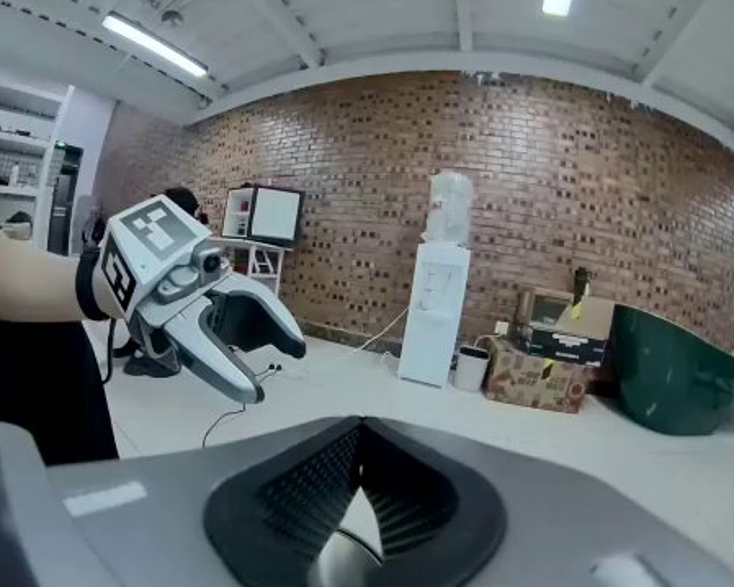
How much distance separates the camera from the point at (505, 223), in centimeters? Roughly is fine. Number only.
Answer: 157
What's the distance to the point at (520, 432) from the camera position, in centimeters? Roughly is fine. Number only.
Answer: 97
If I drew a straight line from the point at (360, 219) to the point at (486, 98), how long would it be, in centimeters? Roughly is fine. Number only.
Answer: 141
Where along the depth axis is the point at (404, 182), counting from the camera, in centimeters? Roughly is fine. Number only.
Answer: 179
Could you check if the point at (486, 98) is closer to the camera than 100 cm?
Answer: no
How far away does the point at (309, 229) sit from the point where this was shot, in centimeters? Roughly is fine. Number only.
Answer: 208
